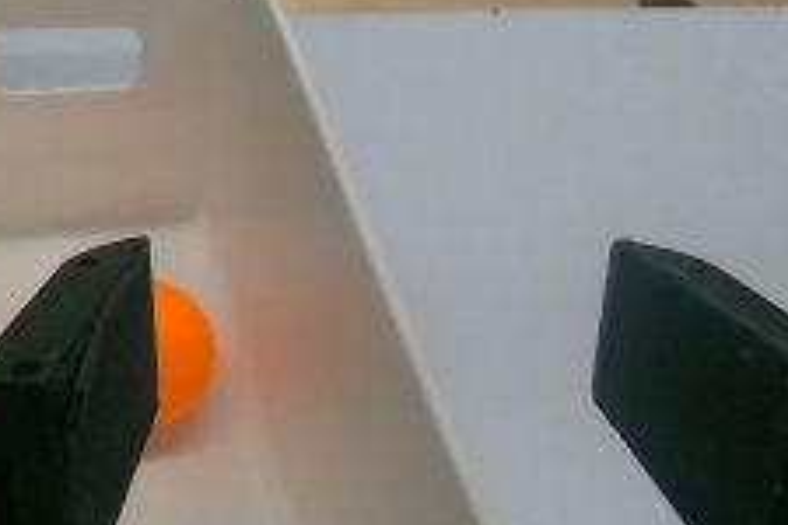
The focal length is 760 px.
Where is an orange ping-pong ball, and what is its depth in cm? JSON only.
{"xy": [183, 334], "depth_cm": 20.1}
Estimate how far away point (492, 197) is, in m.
0.31
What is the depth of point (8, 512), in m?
0.07
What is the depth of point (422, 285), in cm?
27.9
